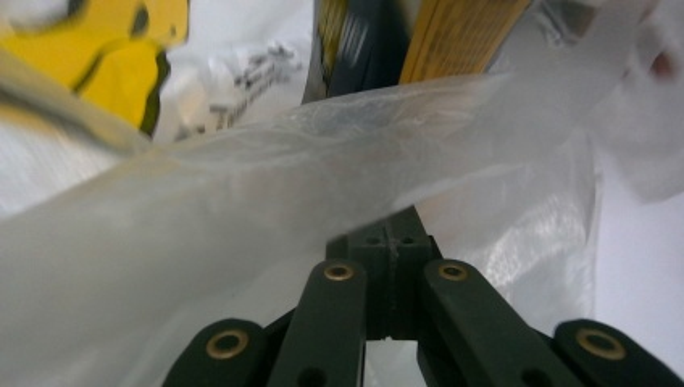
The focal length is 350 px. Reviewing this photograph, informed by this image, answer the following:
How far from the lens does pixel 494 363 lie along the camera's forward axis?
0.047m

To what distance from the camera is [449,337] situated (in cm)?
5.7

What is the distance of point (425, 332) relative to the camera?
7.2cm

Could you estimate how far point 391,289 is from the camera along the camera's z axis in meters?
0.076

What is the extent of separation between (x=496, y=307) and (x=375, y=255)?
0.026 meters

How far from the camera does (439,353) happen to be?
66 mm

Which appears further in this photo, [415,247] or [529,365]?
[415,247]

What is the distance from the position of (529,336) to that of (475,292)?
0.040 ft

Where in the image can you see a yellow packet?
(105, 49)

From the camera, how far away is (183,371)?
0.051m

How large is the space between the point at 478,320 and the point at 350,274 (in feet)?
0.078

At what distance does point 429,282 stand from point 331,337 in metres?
0.023

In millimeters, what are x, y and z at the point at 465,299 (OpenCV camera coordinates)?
(21, 18, 60)

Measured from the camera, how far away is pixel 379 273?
0.076m

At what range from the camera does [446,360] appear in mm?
64

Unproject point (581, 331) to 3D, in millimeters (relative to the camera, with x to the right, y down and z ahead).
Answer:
(38, 22, 55)
